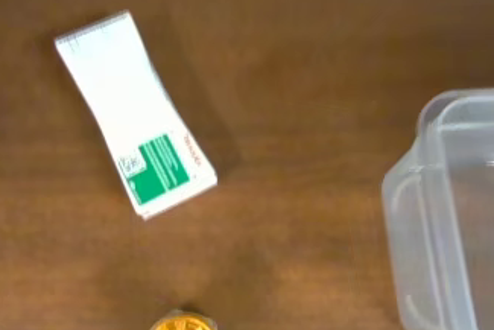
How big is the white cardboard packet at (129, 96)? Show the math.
Real size ≈ 12.5 cm
Opposite edges: (95, 25), (180, 202)
Size in the image = √((180 - 95)² + (202 - 25)²) = 196 px
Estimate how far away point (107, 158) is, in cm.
31.9
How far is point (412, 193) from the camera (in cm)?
27.7
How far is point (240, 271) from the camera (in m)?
0.306
